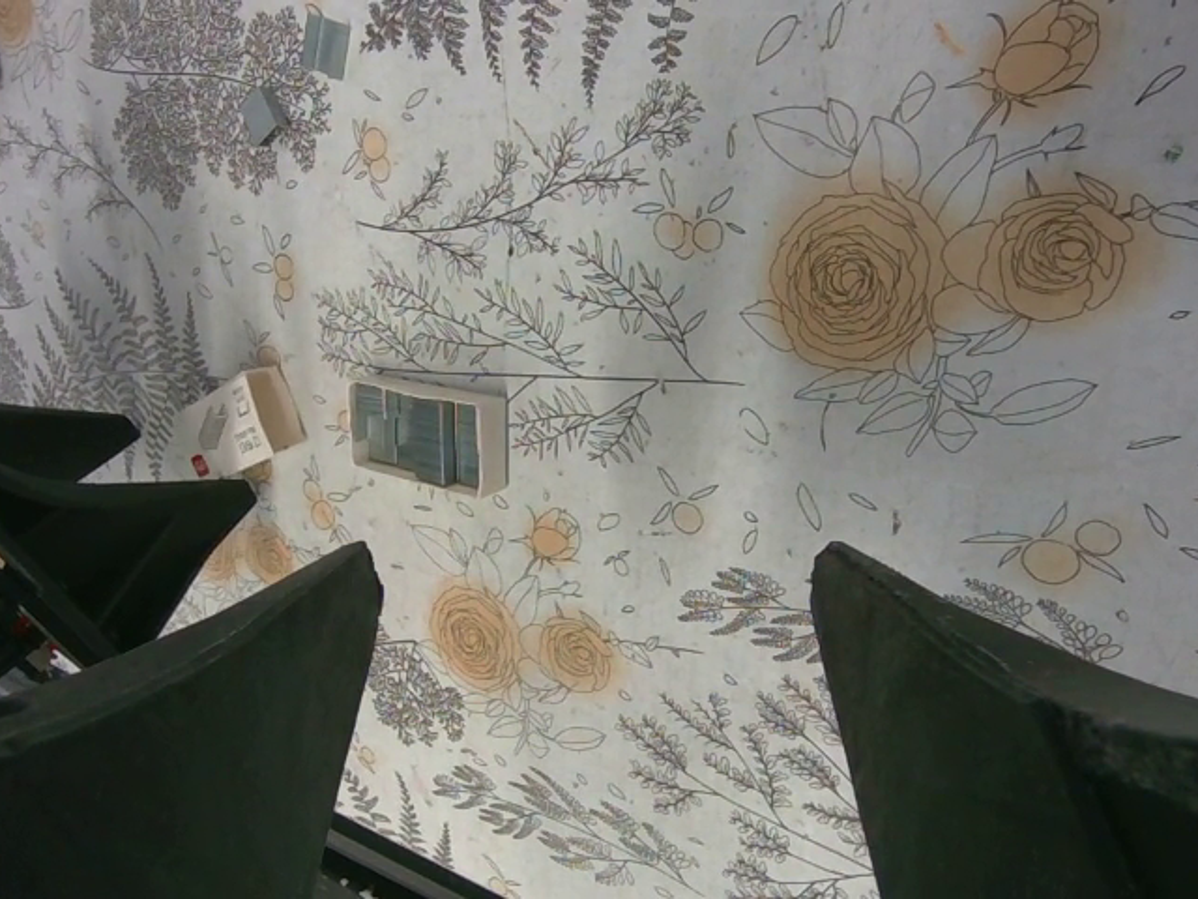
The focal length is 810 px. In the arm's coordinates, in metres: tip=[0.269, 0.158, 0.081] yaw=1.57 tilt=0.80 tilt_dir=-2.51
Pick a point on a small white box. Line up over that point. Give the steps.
Small white box: at (244, 426)
Where the gripper would land: (748, 462)
Error right in the picture ≈ -0.184 m
Error up in the picture ≈ -0.005 m (measured in the arm's xy plane; from this camera angle, the point appears above the landing spot)
Picture right, in the arm's axes = (cos(yaw), sin(yaw)) = (cos(1.57), sin(1.57)) = (0.001, 1.000)
Picture up, in the arm's axes = (-sin(yaw), cos(yaw)) = (-1.000, 0.001)
Move = error right × picture right + error up × picture up = -0.184 × (0.001, 1.000) + (-0.005) × (-1.000, 0.001) = (0.005, -0.184) m
New position = tip + move = (0.269, 0.158) + (0.005, -0.184) = (0.274, -0.026) m
Length of the move = √(0.005² + (-0.184)²) = 0.184 m
Already lined up (within 0.02 m)? 0.184 ≥ 0.02, so no
